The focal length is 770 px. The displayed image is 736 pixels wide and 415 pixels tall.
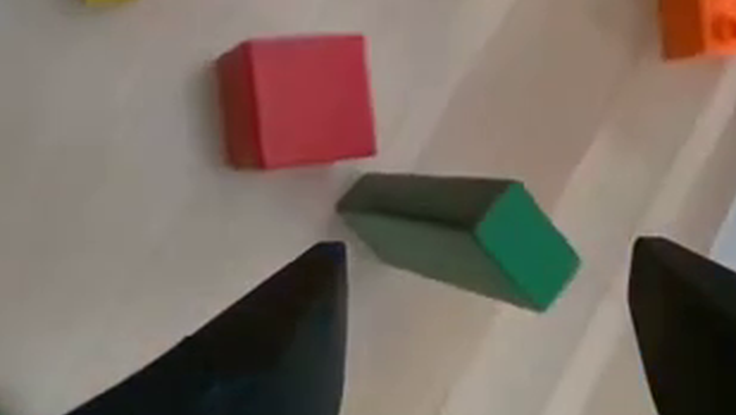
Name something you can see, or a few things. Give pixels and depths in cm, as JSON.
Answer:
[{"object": "dark green block", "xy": [465, 242], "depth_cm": 15.4}]

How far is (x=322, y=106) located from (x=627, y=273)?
0.130m

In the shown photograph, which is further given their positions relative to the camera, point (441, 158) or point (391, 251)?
point (441, 158)

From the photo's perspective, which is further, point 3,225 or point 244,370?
point 3,225

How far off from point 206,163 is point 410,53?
6.7 cm

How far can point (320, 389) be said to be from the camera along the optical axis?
0.092 metres

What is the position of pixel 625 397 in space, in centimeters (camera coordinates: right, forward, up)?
(8.6, 25.7, -6.3)

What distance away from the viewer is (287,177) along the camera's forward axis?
0.211 meters

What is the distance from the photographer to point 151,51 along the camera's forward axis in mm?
197

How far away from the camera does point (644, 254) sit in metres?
0.099

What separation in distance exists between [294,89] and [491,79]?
0.256 feet

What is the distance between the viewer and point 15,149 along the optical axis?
186mm

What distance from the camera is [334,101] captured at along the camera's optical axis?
0.606ft

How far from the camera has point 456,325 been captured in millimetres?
232

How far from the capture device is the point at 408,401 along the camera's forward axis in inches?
8.94

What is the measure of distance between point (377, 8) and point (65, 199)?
9.8 centimetres

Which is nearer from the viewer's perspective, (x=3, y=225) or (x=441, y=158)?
(x=3, y=225)

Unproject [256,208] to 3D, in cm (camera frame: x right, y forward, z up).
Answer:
(-2.9, 20.8, 0.0)
